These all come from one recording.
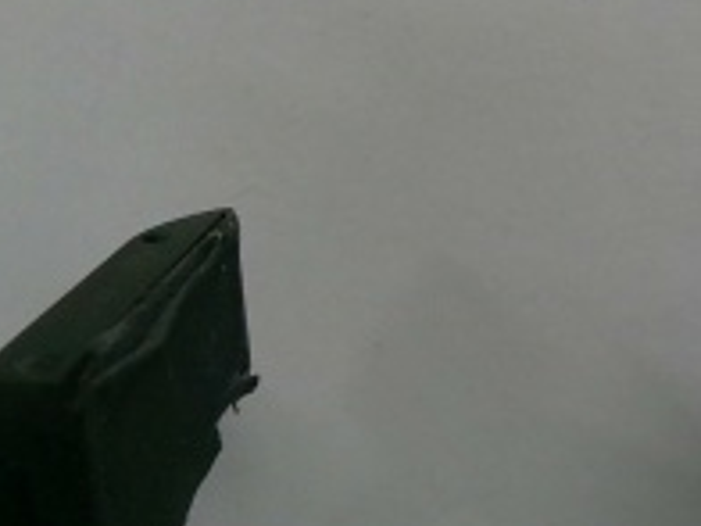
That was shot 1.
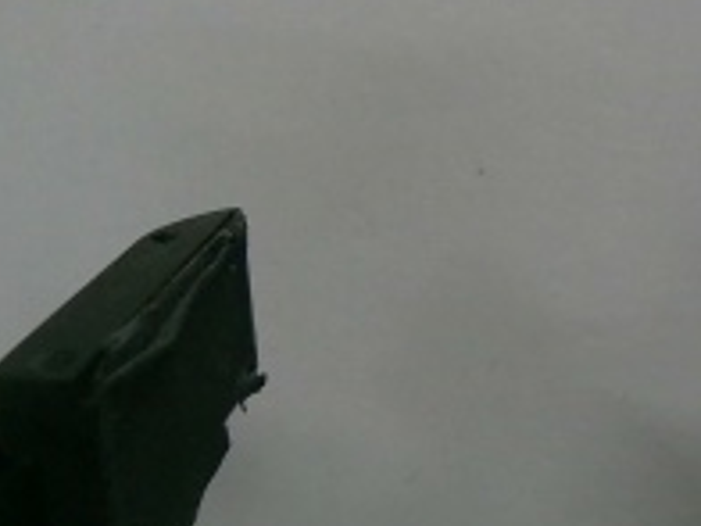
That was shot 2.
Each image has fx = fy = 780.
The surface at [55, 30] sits 0.175 metres from the camera.
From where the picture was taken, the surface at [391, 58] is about 0.164 metres away.
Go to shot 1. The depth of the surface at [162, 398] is 0.078 metres.
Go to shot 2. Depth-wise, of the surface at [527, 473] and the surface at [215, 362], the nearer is the surface at [215, 362].
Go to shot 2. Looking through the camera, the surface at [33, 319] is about 0.145 metres away.
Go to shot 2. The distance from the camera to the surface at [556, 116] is 0.154 metres.
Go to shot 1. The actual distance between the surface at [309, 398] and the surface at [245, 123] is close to 0.054 metres.
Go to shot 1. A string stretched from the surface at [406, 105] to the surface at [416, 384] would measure 0.055 metres.
